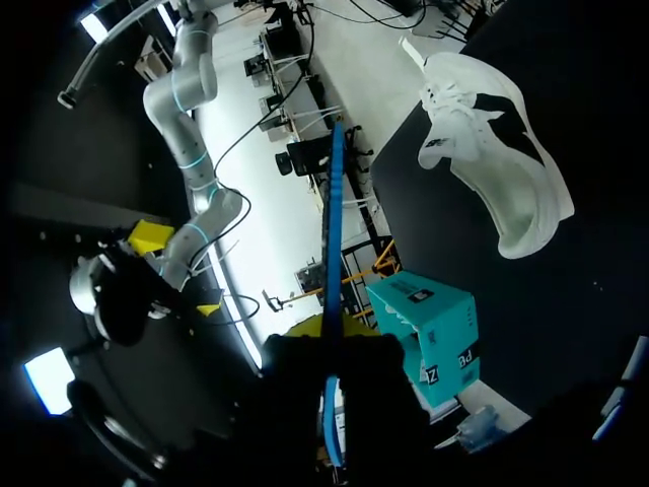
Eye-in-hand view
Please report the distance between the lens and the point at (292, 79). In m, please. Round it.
3.02 m
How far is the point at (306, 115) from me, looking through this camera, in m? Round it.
2.86 m
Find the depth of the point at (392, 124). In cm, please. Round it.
167 cm
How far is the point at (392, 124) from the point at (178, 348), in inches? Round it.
149 in
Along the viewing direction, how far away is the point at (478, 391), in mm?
1414 mm
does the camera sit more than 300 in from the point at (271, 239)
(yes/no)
no
